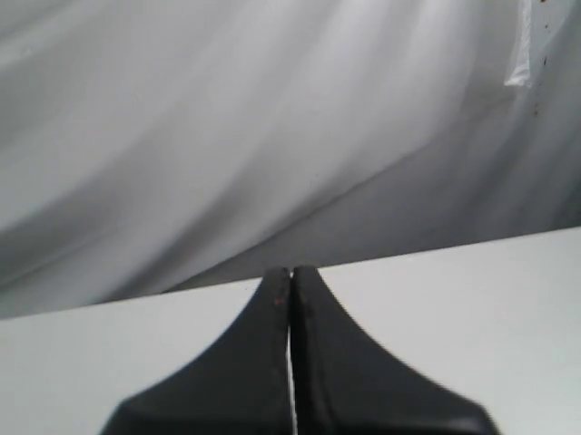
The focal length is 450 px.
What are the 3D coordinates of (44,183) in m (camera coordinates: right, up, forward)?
(-0.431, 0.025, 0.797)

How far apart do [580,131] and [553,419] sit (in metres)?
0.706

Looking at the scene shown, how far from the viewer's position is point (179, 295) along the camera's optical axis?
27.75 inches

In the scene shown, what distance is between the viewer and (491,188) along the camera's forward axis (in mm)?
975

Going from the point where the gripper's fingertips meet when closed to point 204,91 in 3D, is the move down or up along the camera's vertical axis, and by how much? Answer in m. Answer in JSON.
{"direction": "up", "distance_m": 0.214}

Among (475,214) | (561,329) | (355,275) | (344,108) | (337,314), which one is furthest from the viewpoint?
(475,214)

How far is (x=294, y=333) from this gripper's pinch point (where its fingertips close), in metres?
0.009

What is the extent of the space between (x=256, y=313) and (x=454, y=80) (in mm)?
853

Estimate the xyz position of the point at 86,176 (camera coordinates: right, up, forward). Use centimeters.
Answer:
(-36.2, 3.8, 80.5)

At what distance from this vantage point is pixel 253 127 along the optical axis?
817 mm

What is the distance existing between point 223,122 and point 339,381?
76.6cm

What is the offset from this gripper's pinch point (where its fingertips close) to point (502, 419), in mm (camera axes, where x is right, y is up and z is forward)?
(214, -192, 335)

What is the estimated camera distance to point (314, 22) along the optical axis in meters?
0.751

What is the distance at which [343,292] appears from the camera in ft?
2.162

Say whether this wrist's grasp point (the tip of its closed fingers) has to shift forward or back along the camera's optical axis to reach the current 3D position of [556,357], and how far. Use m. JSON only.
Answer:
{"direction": "forward", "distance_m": 0.392}

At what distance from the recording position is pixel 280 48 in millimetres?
761

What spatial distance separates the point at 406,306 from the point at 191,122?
473mm

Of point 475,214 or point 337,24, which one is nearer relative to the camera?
point 337,24

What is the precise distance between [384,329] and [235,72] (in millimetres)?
479

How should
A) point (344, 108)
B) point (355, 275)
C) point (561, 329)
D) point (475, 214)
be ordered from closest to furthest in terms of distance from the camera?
point (561, 329)
point (355, 275)
point (344, 108)
point (475, 214)

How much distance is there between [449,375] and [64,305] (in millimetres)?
769

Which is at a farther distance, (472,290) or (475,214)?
(475,214)

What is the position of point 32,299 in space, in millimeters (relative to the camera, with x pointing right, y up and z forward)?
(-517, -206, 910)

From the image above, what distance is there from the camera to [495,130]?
35.91 inches

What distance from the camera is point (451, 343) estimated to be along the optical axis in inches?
21.68

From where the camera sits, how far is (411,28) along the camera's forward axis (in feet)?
2.577

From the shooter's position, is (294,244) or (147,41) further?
(294,244)
